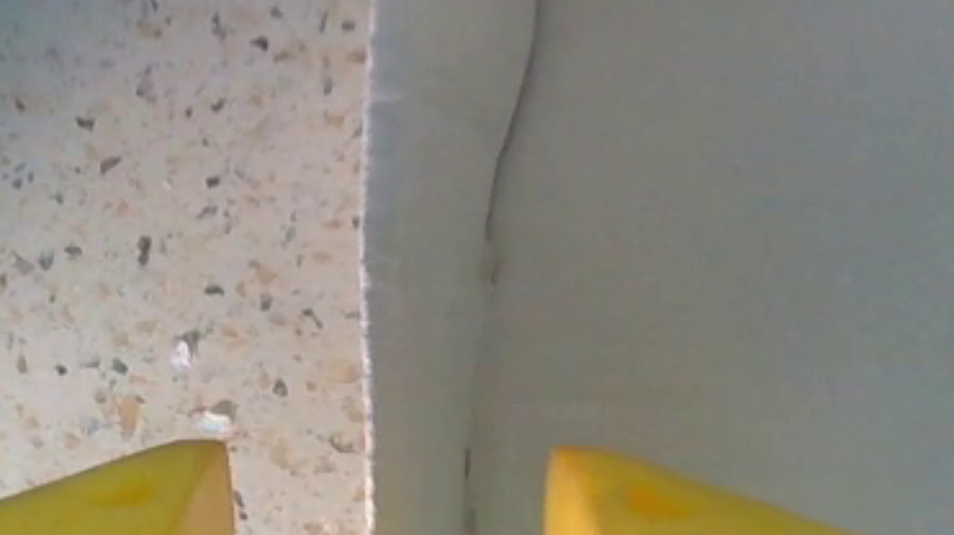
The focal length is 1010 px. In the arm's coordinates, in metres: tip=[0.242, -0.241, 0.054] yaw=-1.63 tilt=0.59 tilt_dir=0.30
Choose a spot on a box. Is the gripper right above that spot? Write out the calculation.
Box: at (780, 147)
Spot straight below the gripper: (451, 427)
Gap right in the picture ~ 0.041 m
Gap up in the picture ~ 0.034 m
Picture right, in the arm's axes = (cos(yaw), sin(yaw)) = (cos(-1.63), sin(-1.63)) = (-0.059, -0.998)
Picture up, in the arm's axes = (-sin(yaw), cos(yaw)) = (0.998, -0.059)
Move = gap right * picture right + gap up * picture up = 0.041 * (-0.059, -0.998) + 0.034 * (0.998, -0.059) = (0.032, -0.043) m
New position = tip + move = (0.242, -0.241) + (0.032, -0.043) = (0.274, -0.284) m
Distance to move = sqrt(0.032**2 + (-0.043)**2) = 0.054 m
Lined up (within 0.02 m)? 0.054 >= 0.02, so no
